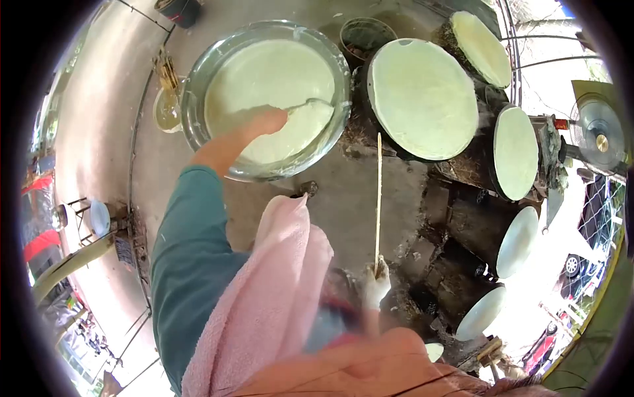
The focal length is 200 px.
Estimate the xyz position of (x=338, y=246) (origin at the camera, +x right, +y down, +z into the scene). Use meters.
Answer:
(0.047, 0.249, 1.443)

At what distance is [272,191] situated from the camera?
1.252 m

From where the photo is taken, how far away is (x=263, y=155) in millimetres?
634

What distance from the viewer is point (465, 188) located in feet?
3.056

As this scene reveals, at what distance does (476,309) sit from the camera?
2.449 feet

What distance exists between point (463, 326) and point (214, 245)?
114.7 cm

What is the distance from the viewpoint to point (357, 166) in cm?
127.2

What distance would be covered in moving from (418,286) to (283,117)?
1.231 m

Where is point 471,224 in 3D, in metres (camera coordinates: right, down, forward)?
(0.738, 0.067, 0.890)

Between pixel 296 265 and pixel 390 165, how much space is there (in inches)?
46.39

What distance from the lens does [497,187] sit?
582mm

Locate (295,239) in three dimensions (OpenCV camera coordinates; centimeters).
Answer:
(-5.2, 3.9, 28.5)

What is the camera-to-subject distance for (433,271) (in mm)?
1112

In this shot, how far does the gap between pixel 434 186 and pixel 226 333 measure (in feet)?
5.212

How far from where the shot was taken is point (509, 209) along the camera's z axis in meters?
0.622

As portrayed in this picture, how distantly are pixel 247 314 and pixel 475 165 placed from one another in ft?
2.902

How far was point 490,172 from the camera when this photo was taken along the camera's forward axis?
0.562m
